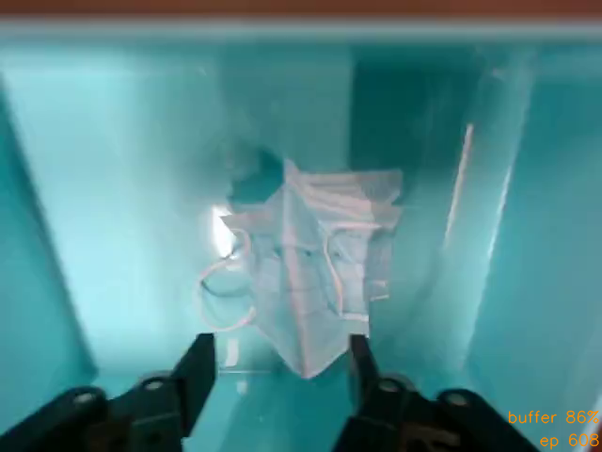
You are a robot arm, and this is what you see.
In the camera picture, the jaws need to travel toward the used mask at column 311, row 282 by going up.
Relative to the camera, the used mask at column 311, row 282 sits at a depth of 0.214 m.
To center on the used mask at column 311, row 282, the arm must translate right.
